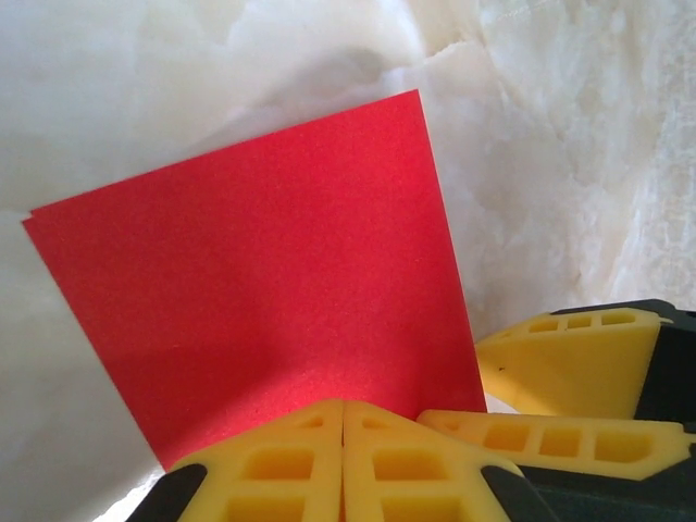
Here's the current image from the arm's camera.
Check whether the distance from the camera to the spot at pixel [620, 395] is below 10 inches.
yes

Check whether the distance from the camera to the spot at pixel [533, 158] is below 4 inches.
no

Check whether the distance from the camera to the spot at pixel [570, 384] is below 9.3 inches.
yes

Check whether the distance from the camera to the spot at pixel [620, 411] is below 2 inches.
no

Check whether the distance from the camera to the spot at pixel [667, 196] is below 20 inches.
yes

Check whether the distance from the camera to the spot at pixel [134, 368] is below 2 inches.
no

